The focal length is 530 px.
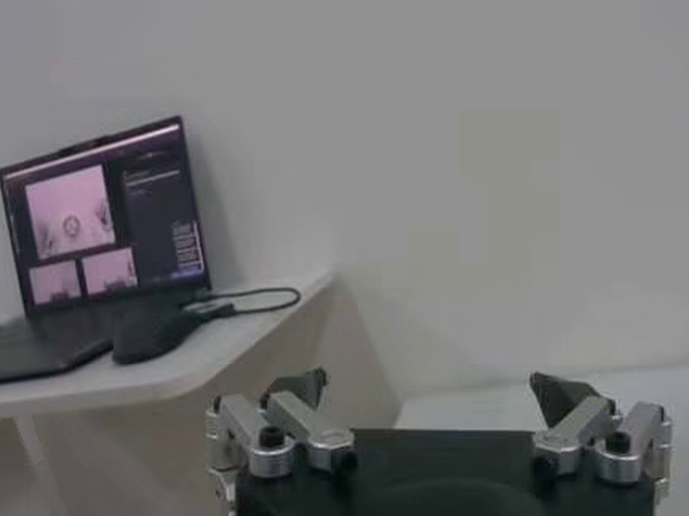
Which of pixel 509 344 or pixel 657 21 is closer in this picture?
pixel 657 21

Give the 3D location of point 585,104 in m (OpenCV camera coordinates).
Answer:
(0.292, -0.186, 0.603)

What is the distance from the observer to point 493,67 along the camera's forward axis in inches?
25.03

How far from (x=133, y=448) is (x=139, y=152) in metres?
0.512

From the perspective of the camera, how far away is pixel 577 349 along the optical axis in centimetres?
65.5

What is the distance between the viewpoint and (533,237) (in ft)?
2.143

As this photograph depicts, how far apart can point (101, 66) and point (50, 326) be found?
15.55 inches

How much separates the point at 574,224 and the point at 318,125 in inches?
14.45

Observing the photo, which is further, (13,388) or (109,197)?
(109,197)

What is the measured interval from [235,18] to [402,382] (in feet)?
1.850

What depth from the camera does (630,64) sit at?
57.8 centimetres

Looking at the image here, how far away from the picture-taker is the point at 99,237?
2.810 feet

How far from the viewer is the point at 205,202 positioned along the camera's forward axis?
32.43 inches

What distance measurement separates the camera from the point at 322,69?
71.8cm

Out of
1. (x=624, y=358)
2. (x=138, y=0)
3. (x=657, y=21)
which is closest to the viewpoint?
(x=657, y=21)

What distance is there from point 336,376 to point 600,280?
1.308 ft

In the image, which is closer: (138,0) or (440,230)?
(440,230)

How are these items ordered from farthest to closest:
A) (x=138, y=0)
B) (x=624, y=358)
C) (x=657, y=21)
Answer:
(x=138, y=0), (x=624, y=358), (x=657, y=21)

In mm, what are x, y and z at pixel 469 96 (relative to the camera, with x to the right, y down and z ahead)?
(159, -205, 653)

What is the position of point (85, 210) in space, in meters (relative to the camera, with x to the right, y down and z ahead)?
(-0.396, -0.074, 0.863)

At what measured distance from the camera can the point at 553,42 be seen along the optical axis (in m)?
0.605

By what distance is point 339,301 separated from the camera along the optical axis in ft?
2.525

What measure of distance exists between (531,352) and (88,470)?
2.700 feet
